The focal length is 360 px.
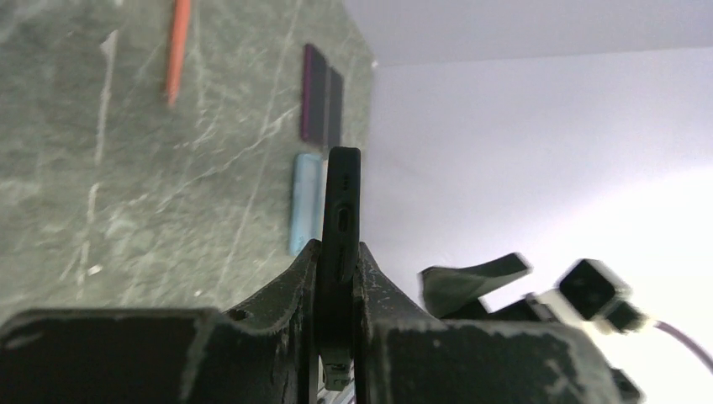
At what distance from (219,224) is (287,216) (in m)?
0.142

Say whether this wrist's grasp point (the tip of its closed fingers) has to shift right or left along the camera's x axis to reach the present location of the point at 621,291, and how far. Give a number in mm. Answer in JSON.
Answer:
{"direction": "right", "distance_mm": 222}

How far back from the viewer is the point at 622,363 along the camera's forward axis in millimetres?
704

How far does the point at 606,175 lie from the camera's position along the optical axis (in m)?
0.725

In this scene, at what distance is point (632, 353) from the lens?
0.700 meters

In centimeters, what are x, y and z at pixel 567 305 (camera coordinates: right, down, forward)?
(18.9, 9.0, 32.0)

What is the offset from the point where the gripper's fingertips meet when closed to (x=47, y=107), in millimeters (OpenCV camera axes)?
(-190, -79, 79)

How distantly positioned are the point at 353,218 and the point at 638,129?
838mm

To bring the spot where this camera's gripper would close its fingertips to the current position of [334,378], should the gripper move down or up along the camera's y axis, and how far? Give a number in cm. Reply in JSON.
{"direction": "down", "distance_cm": 4.1}

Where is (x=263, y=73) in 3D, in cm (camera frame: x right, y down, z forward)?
(-11.3, -16.0, 44.4)

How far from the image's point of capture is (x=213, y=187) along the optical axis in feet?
1.228

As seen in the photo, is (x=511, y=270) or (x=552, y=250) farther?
(x=552, y=250)

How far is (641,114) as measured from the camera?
71.6 centimetres

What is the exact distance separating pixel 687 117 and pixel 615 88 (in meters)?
0.135

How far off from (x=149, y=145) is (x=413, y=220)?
626mm

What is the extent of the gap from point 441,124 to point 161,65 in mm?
651

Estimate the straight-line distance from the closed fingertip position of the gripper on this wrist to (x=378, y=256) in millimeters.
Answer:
719

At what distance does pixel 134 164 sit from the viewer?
0.945 feet

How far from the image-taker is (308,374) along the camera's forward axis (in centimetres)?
9.6

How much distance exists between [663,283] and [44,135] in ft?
3.031

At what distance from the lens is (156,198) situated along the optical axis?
309mm

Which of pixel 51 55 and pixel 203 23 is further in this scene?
pixel 203 23

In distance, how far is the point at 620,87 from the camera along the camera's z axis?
731 mm

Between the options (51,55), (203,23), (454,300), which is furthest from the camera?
(203,23)

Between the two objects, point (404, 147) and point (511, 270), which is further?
point (404, 147)

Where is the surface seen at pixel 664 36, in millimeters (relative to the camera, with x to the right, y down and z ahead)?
(581, -315, 676)

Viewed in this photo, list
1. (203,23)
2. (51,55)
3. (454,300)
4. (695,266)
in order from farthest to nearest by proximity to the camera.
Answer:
(695,266) → (203,23) → (454,300) → (51,55)
